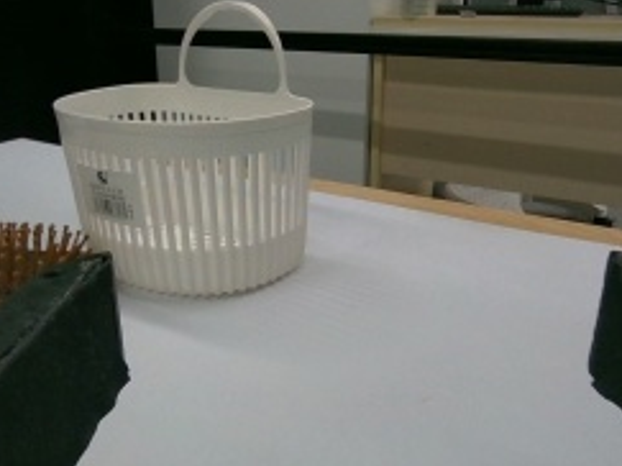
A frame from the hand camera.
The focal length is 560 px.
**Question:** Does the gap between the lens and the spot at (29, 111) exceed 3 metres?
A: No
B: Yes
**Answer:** A

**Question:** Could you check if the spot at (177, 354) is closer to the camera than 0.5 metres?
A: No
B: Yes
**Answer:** B

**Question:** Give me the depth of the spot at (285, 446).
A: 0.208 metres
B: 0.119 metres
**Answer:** A

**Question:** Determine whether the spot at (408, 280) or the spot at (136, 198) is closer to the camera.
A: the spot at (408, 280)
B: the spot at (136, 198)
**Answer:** B

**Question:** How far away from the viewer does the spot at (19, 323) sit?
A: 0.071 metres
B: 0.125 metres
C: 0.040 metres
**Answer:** A

